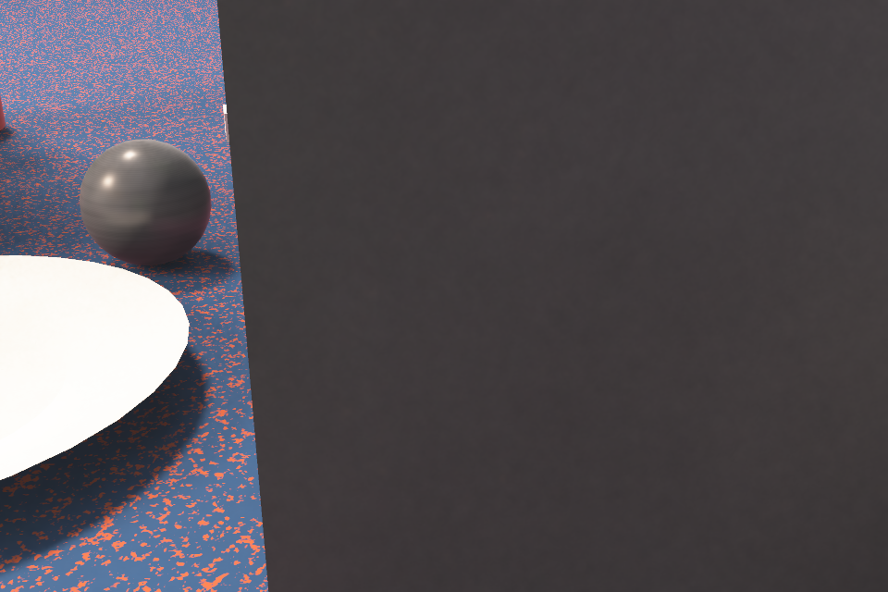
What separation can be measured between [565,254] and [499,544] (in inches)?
2.29

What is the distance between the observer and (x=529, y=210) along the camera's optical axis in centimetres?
14.7

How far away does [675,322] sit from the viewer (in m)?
0.157

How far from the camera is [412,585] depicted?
17.4cm

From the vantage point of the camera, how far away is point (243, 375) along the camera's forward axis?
0.926 feet

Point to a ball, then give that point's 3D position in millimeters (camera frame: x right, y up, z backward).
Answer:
(145,202), at (-110, 35, -340)

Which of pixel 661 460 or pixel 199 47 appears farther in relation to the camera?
pixel 199 47

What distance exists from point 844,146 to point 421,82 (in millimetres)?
69

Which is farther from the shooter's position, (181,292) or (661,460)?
(181,292)

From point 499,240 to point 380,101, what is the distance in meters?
0.029

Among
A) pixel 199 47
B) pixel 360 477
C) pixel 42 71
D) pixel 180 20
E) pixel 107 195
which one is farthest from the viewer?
pixel 180 20

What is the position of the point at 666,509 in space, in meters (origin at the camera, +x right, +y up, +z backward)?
(0.042, -0.040, -0.172)

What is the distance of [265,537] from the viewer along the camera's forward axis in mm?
168

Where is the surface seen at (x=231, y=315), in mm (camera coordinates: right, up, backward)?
(-75, -7, -323)

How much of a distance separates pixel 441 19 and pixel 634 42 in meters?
0.029

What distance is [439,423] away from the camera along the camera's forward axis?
161 millimetres

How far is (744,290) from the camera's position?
156 mm

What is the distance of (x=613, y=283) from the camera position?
0.153 m
